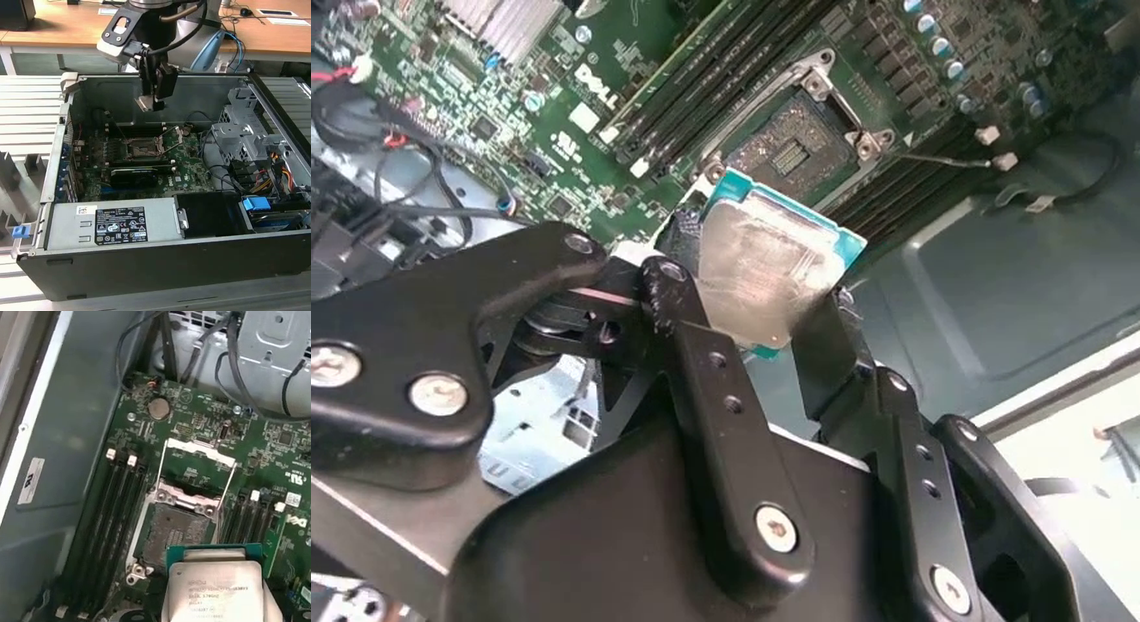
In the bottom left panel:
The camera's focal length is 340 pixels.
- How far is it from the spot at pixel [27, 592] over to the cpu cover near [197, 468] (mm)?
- roughly 174 millimeters
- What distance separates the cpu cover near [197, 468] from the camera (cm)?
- Around 32.0 centimeters.
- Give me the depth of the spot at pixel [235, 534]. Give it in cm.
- 30.8 centimeters.
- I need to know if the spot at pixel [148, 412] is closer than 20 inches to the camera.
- Yes.
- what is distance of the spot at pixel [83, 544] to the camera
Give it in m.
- Looks like 0.330 meters.
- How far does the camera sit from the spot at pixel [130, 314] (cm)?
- Roughly 29.6 centimeters from the viewpoint.
